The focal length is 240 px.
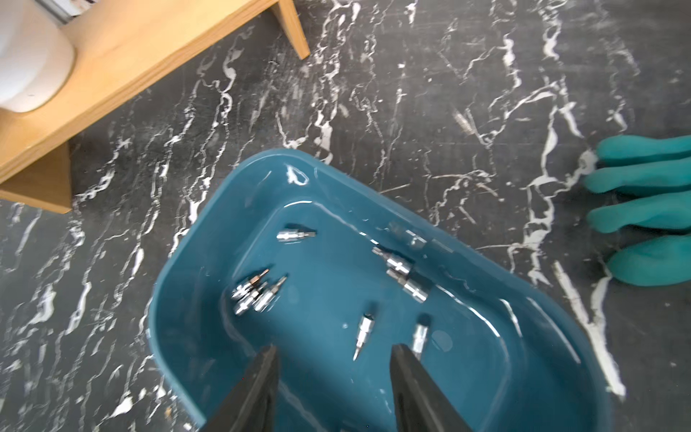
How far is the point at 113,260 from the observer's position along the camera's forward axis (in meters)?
0.276

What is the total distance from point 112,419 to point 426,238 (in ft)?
1.056

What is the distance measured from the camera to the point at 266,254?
0.742 feet

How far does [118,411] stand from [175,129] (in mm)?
288

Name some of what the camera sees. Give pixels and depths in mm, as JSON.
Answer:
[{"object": "storage box", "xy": [179, 336], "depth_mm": 176}]

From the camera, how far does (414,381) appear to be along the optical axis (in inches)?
2.82

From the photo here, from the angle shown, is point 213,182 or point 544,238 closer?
point 544,238

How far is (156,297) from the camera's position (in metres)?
0.171

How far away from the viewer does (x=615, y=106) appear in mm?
196

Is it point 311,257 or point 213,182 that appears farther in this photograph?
point 213,182

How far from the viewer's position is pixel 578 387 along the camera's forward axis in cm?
11.2

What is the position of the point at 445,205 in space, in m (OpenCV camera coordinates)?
(0.094, -0.011, 0.206)

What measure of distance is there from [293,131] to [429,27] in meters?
0.179

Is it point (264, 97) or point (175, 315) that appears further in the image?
point (264, 97)

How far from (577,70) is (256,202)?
11.86 inches

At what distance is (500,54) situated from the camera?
9.13 inches

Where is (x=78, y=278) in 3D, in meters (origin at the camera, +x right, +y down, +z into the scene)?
(-0.299, 0.065, 0.281)

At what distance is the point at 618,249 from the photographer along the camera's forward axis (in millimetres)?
171
